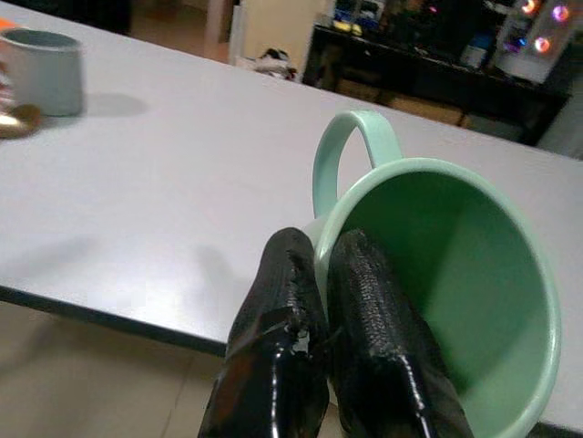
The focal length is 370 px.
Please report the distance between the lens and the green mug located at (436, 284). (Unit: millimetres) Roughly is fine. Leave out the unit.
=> 135
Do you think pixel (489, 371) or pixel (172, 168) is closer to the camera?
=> pixel (489, 371)
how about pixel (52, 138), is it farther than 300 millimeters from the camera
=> Yes
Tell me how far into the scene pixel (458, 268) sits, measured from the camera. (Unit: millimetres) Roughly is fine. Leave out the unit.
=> 124
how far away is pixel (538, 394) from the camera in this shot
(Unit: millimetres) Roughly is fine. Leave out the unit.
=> 92
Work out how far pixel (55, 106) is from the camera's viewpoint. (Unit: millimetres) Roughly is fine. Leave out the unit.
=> 418
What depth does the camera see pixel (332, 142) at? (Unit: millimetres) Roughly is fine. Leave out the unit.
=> 138
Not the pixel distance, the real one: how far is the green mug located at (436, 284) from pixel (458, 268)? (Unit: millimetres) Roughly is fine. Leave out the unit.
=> 13
